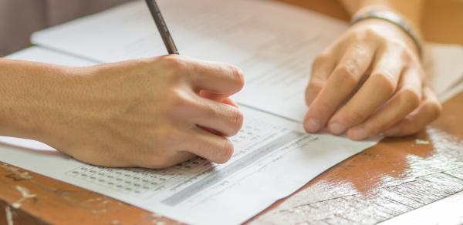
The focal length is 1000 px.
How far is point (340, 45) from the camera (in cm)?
83.5
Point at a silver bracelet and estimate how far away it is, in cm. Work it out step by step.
Location: (392, 20)
Edges: (359, 11), (420, 38)
Size in the image = sqrt((420 - 359)**2 + (38 - 11)**2) = 67 px
Actual size ~ 5.8 cm
Depth = focal length * actual size / size in the image = 1000 * 5.8 / 67 = 86.6 cm
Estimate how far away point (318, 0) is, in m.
1.095
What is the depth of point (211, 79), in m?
0.701
